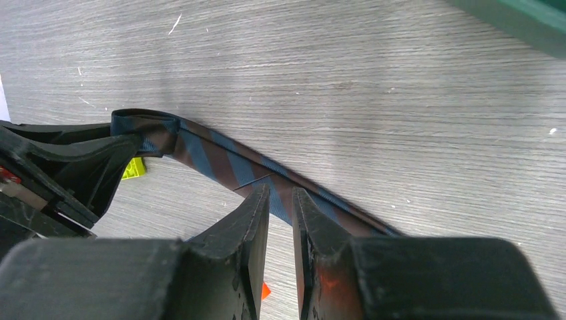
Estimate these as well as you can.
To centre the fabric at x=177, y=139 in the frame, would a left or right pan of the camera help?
Left
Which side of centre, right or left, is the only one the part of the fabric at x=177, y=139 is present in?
Left
